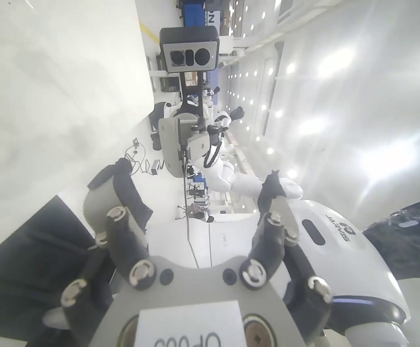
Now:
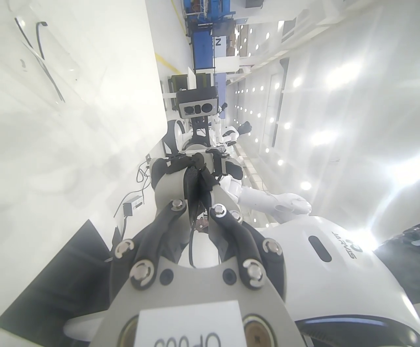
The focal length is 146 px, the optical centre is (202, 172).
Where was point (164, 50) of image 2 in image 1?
[151, 21]
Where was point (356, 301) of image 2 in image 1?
[348, 282]
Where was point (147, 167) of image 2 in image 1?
[134, 152]
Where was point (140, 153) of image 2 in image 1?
[118, 130]
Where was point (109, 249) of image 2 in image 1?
[91, 234]
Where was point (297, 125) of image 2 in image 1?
[288, 113]
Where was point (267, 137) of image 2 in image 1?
[259, 125]
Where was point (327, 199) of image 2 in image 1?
[311, 187]
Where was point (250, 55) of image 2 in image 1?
[245, 35]
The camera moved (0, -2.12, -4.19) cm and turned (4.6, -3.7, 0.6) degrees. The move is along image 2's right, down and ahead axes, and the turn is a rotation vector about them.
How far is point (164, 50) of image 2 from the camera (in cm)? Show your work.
Same point in image 1: (151, 21)
Lens distortion: small
Corrected for the turn = (151, 21) rotated by (-4.6, 3.7, -0.6) degrees = (163, 46)
Shift in y = 46 - 50 = -4 px, too small to triangulate
Depth ≈ 262.9 cm
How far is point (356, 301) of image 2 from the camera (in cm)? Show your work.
Same point in image 1: (348, 282)
Lens distortion: small
Corrected for the turn = (348, 282) rotated by (-4.6, 3.7, -0.6) degrees = (381, 309)
Shift in x = 381 - 356 = 25 px
Pixels from centre = 381 - 202 = 179 px
Depth = (focal length · move right - pixels from centre · move ahead) / shift = (146 · 0 - 179 · (-4.19)) / 25 = (0 - (-750.01)) / 25 = 750.01 / 25 = 30.0 cm
